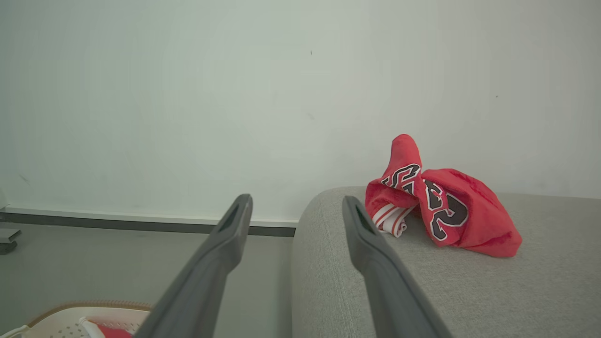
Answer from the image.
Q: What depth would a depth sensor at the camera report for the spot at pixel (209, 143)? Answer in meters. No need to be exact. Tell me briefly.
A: 0.67 meters.
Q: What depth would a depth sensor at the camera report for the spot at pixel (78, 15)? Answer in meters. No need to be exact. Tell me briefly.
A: 0.50 meters.
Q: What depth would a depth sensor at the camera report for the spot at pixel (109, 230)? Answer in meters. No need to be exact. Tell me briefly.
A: 0.78 meters.
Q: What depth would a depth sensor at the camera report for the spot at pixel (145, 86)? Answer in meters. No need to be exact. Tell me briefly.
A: 0.59 meters.
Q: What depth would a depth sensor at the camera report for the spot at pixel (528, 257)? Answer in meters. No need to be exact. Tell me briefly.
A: 0.28 meters.
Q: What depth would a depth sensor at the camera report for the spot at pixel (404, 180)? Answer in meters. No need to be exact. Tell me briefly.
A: 0.29 meters.
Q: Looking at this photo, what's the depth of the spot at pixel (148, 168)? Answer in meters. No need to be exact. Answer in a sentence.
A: The spot at pixel (148, 168) sits about 0.69 meters away.
